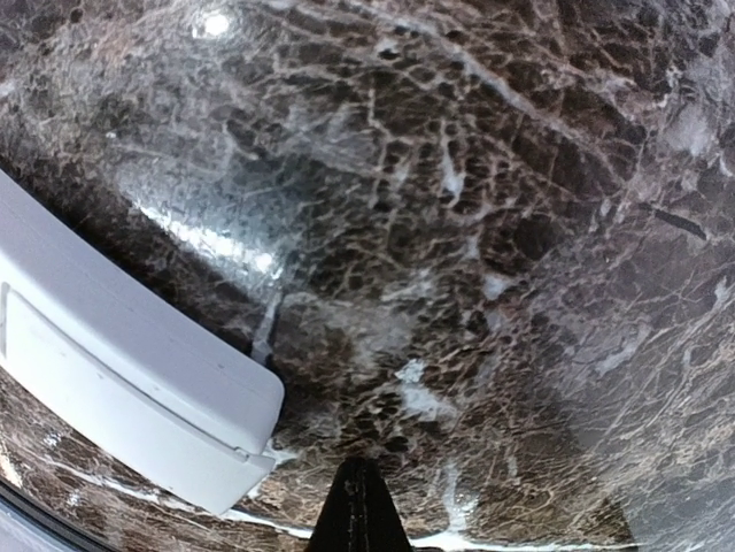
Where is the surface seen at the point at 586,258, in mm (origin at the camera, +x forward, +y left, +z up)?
(66, -44, 4)

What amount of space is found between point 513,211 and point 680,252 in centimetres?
4.1

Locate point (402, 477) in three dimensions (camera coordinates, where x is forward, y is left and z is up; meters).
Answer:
(0.094, -0.012, -0.053)

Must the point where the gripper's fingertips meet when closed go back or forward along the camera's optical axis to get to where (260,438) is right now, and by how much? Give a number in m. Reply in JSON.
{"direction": "back", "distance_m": 0.030}

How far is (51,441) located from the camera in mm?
109

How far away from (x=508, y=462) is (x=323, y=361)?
0.185 feet

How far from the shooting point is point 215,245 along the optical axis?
71 millimetres

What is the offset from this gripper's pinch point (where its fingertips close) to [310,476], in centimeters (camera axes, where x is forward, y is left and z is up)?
(0.3, 1.3, -0.2)

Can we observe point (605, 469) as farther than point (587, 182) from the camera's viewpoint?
Yes

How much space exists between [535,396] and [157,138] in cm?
9.5

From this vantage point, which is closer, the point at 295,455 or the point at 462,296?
the point at 462,296

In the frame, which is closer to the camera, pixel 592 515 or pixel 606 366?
pixel 606 366

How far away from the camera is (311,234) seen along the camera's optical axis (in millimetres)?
69

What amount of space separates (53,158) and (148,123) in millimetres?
28

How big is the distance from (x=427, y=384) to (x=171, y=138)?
7.0 centimetres

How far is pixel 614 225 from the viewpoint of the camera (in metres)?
0.063

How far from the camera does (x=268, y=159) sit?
0.064 m

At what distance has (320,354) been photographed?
79mm

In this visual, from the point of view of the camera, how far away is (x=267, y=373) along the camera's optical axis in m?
0.076

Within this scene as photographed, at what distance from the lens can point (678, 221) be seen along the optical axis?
6.1cm

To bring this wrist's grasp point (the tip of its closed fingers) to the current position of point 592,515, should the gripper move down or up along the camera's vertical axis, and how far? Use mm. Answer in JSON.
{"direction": "down", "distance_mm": 29}

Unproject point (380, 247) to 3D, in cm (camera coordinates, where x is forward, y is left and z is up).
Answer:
(6.9, -0.4, 0.5)

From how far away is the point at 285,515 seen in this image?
0.349ft

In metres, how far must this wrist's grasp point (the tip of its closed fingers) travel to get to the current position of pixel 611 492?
0.084

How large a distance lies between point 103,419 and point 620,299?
0.352ft
